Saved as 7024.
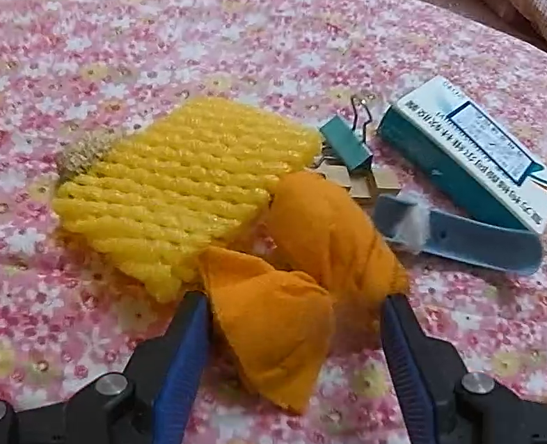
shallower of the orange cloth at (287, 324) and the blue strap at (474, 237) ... The orange cloth
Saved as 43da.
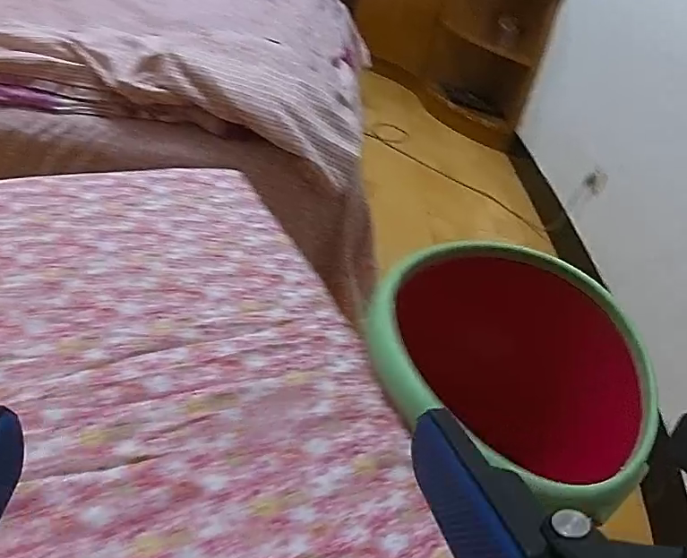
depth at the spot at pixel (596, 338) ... 45 centimeters
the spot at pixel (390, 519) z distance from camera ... 27 centimeters
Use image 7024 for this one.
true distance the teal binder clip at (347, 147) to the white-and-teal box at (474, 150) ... 6 centimeters
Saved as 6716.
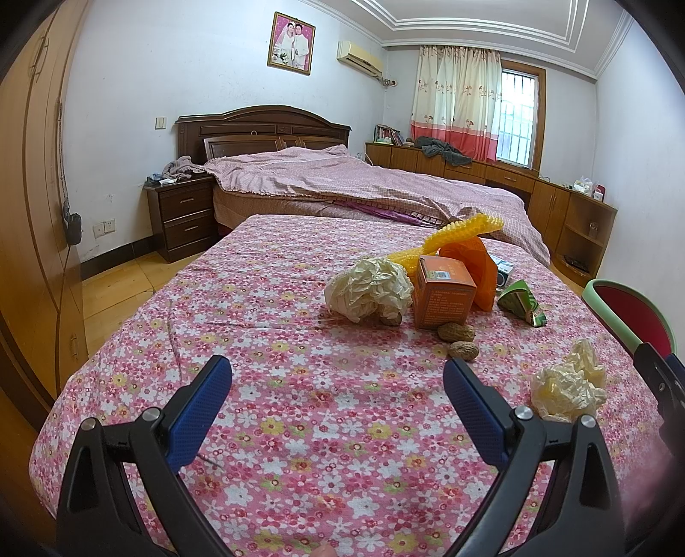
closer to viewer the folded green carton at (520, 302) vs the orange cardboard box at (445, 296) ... The orange cardboard box
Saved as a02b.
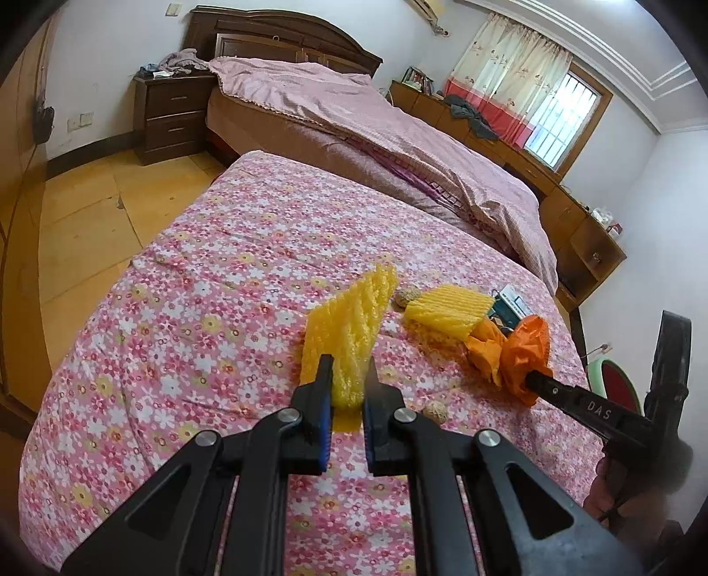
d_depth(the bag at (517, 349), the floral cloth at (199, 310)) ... 3 centimeters
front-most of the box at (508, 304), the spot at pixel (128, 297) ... The spot at pixel (128, 297)
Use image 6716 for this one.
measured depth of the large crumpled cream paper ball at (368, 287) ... 20 centimeters
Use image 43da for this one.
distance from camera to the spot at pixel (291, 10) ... 132 centimeters
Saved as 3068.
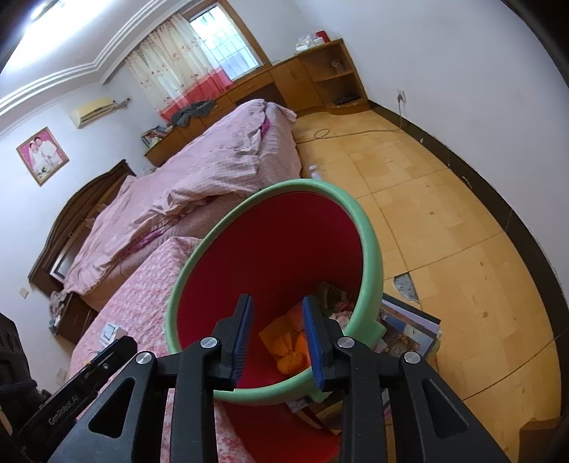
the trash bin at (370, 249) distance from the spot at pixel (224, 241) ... 21 centimeters
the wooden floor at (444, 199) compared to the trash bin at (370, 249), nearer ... The trash bin
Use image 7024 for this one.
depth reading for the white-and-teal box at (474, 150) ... 17 centimeters
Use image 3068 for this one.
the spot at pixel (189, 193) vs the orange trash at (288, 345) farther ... The spot at pixel (189, 193)
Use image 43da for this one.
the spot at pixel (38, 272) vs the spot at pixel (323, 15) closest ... The spot at pixel (38, 272)
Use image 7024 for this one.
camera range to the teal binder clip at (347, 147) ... 17 centimeters
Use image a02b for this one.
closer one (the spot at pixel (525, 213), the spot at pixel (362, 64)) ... The spot at pixel (525, 213)
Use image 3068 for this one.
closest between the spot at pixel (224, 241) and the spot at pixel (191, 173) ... The spot at pixel (224, 241)
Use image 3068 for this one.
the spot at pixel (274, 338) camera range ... 36 centimeters
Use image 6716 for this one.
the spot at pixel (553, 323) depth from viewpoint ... 23 centimeters
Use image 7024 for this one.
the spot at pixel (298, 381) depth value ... 12 centimeters
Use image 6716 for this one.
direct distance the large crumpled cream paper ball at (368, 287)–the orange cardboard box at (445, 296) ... 6 centimeters
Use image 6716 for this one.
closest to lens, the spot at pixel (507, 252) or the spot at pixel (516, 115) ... The spot at pixel (507, 252)
